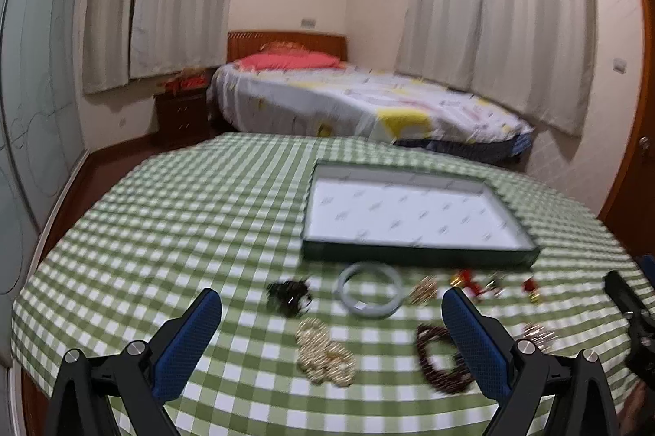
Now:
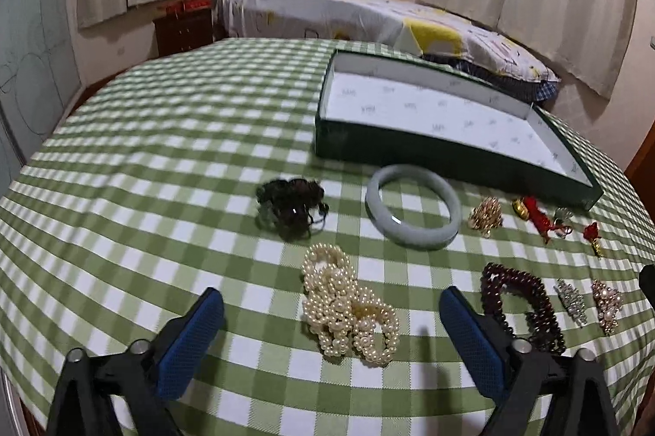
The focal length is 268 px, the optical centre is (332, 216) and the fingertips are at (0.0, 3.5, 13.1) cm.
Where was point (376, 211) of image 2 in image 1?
[343, 297]
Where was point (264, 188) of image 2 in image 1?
[271, 286]
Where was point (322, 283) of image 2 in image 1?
[308, 340]
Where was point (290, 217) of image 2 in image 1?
[288, 303]
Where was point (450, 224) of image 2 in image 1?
[394, 301]
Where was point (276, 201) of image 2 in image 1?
[279, 293]
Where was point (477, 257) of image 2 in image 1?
[412, 321]
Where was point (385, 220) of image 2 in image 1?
[349, 302]
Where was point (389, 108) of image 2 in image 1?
[357, 214]
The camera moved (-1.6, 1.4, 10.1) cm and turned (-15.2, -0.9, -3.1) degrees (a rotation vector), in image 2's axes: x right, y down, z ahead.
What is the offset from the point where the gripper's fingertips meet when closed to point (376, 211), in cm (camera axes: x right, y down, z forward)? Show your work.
Match in image 1: (343, 297)
Lens distortion: small
Without the rotation = (343, 297) rotated by (15.2, 0.9, 3.1) degrees = (344, 224)
Disparity in x = 344 - 376 = -32 px
Pixels from centre = 344 - 332 = 12 px
Depth = (focal length × move right - pixels from centre × move ahead) / disparity = (268 × (-1.6) - 12 × 10.1) / (-32) = (-428.8 - 121.2) / (-32) = -550 / (-32) = 17.2 cm
Right of the camera = (x - centre x) × depth / focal length = (376 - 332) × 17.2 / 268 = 2.8 cm
Down from the camera = (y - centre y) × depth / focal length = (211 - 216) × 17.2 / 268 = -0.3 cm
Offset = (right, down, depth) - fingertips = (2.8, -0.3, 17.2) - (0.0, 3.5, 13.1) = (2.8, -3.8, 4.1) cm
Is that point where the fingertips would close? no
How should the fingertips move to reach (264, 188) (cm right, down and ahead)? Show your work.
Match in image 1: (271, 286)
Lens distortion: too large to triangulate
Estimated depth ≈ 15.1 cm
Right of the camera = (x - centre x) × depth / focal length = (264 - 332) × 15.1 / 268 = -3.8 cm
Down from the camera = (y - centre y) × depth / focal length = (188 - 216) × 15.1 / 268 = -1.6 cm
Offset = (right, down, depth) - fingertips = (-3.8, -1.6, 15.1) - (0.0, 3.5, 13.1) = (-3.8, -5.1, 2.0) cm
Is that point where the fingertips would close? no
